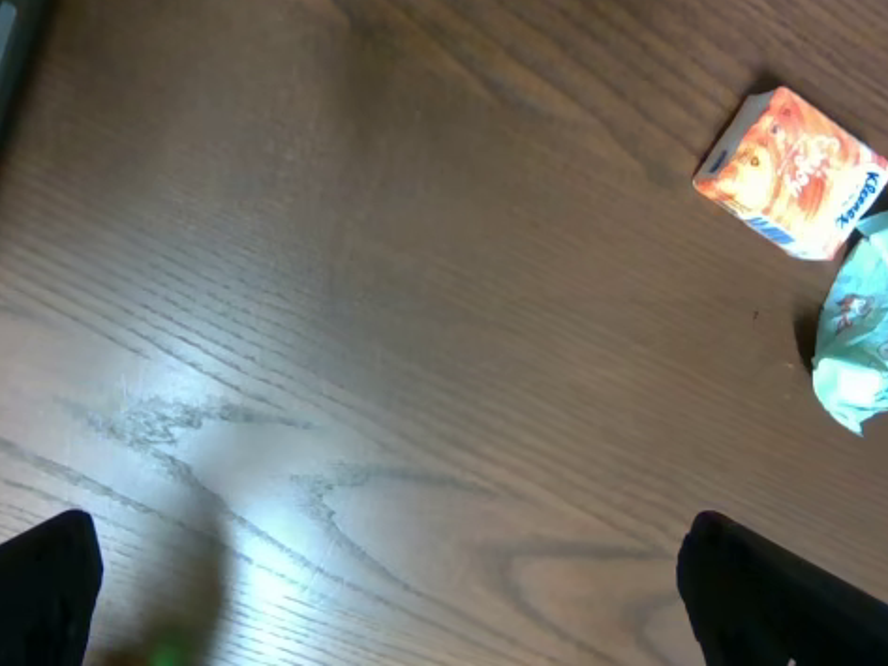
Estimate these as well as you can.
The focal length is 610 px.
1. If air were blown at the orange box at (793, 175) from the photo's middle outward, which way would the orange box at (793, 175) be pushed, right or left?
A) left
B) right
B) right
2. Splitting the image down the middle, would the right piece hold less or more of the orange box at (793, 175) than the left piece?
A) less
B) more
B) more
